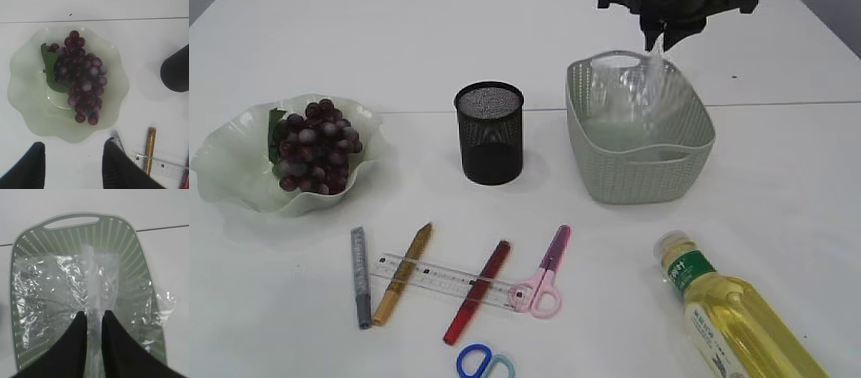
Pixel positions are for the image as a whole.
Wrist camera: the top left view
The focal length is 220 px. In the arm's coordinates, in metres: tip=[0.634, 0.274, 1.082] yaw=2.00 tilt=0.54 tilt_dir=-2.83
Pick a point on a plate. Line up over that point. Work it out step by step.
Plate: pixel (27, 102)
Where the gripper would land: (60, 142)
Gap right in the picture ≈ -0.063 m
Gap up in the picture ≈ 0.073 m
Picture right, in the arm's axes = (cos(yaw), sin(yaw)) = (cos(2.00), sin(2.00)) = (-0.416, 0.909)
Picture up, in the arm's axes = (-sin(yaw), cos(yaw)) = (-0.909, -0.416)
Move = gap right × picture right + gap up × picture up = -0.063 × (-0.416, 0.909) + 0.073 × (-0.909, -0.416) = (-0.040, -0.088) m
Goal = tip + move = (0.634, 0.274) + (-0.040, -0.088) = (0.594, 0.186) m
Distance to move = √((-0.040)² + (-0.088)²) = 0.097 m
Lined up to begin with (within 0.02 m)? 0.097 ≥ 0.02, so no
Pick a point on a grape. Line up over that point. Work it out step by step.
Grape: pixel (81, 80)
Where the gripper would land: (60, 142)
Gap right in the picture ≈ 0.031 m
Gap up in the picture ≈ 0.107 m
Picture right, in the arm's axes = (cos(yaw), sin(yaw)) = (cos(2.00), sin(2.00)) = (-0.416, 0.909)
Picture up, in the arm's axes = (-sin(yaw), cos(yaw)) = (-0.909, -0.416)
Move = gap right × picture right + gap up × picture up = 0.031 × (-0.416, 0.909) + 0.107 × (-0.909, -0.416) = (-0.110, -0.016) m
Goal = tip + move = (0.634, 0.274) + (-0.110, -0.016) = (0.524, 0.258) m
Distance to move = √((-0.110)² + (-0.016)²) = 0.111 m
Lined up to begin with (within 0.02 m)? 0.111 ≥ 0.02, so no
